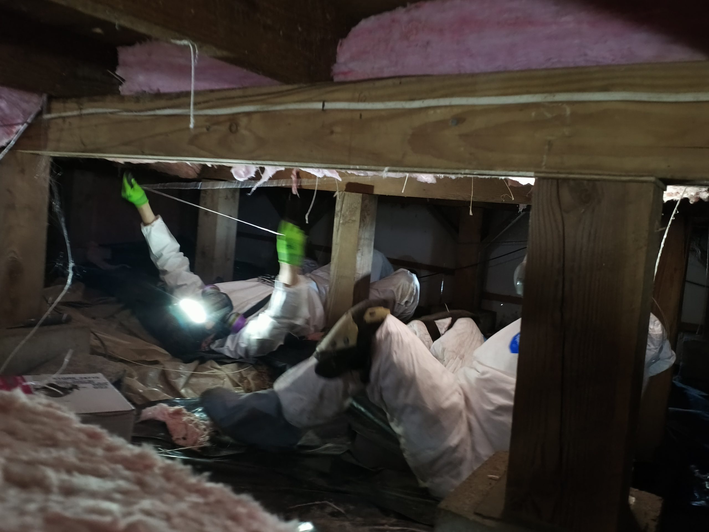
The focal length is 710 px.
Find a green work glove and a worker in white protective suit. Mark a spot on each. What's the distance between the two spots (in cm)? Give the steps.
Green work glove: pixel (290, 244), depth ≈ 281.5 cm
Worker in white protective suit: pixel (404, 385), depth ≈ 211.8 cm
Difference across the image ≈ 59.7 cm
Depth difference = 281.5 - 211.8 = 69.7 cm
Distance = sqrt(difference across the image^2 + depth difference^2) = sqrt(59.7^2 + 69.7^2) = 91.8 cm
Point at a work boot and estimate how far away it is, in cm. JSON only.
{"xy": [352, 341], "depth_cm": 217.8}
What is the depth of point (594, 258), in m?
1.163
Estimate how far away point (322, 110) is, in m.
1.306
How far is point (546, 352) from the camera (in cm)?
119.5
